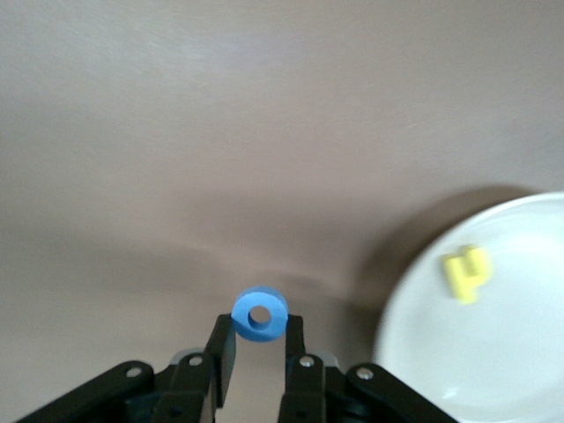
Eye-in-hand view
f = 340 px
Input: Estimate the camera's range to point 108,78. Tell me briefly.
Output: Around 18.7cm.
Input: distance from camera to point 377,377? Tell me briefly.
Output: About 10.7cm.
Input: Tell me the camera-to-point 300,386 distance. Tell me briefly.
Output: Its depth is about 10.3cm.
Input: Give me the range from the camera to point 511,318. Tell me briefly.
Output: Approximately 22.8cm.
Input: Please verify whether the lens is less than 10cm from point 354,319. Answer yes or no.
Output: No
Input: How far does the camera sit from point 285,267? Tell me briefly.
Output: Roughly 21.6cm.
